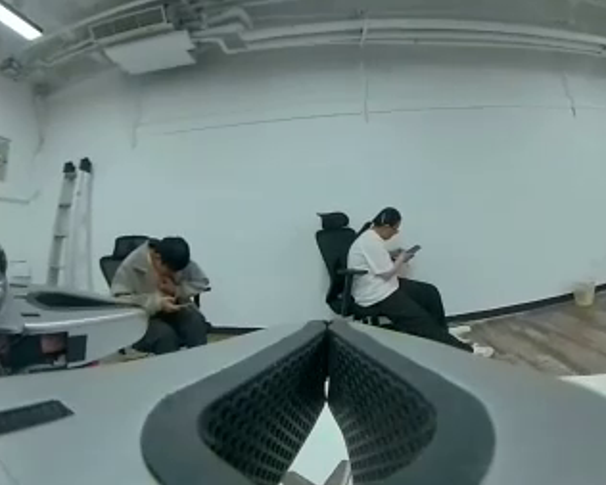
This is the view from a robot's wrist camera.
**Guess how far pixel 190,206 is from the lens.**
about 2.85 m

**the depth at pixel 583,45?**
about 1.79 m

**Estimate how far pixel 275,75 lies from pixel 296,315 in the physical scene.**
about 2.39 m

